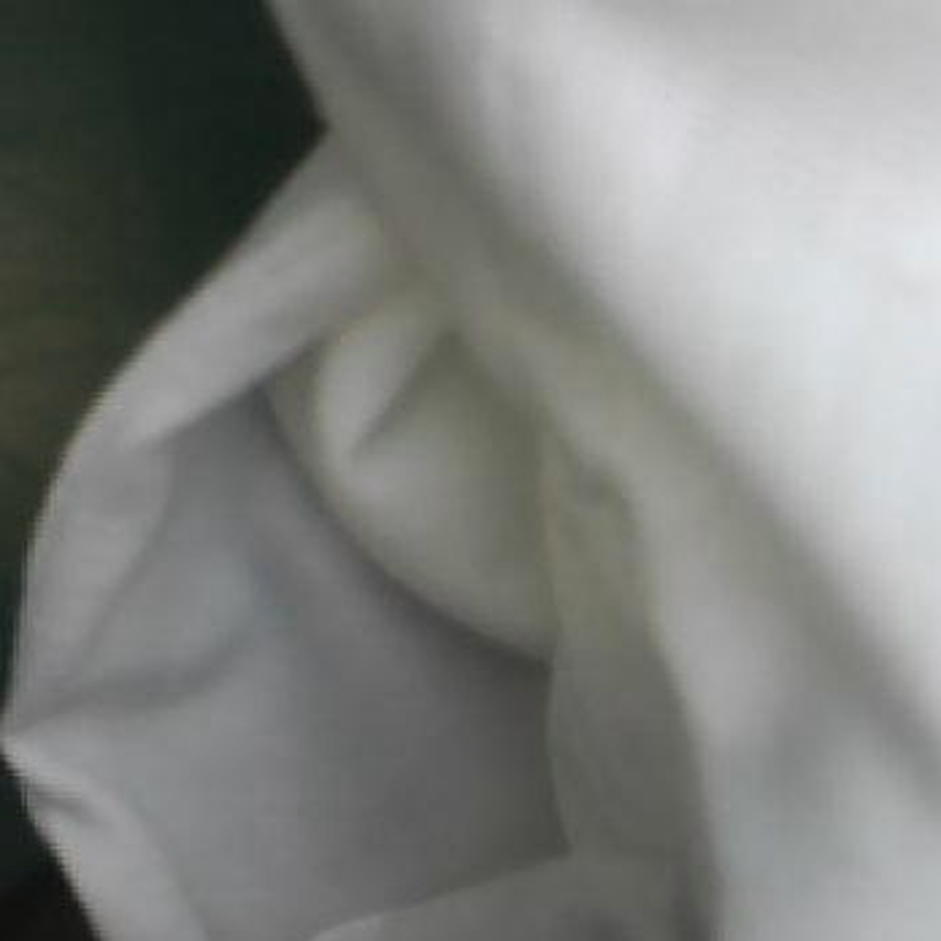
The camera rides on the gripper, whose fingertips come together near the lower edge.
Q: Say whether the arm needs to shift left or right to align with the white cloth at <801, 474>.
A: Right, as far as I can tell.
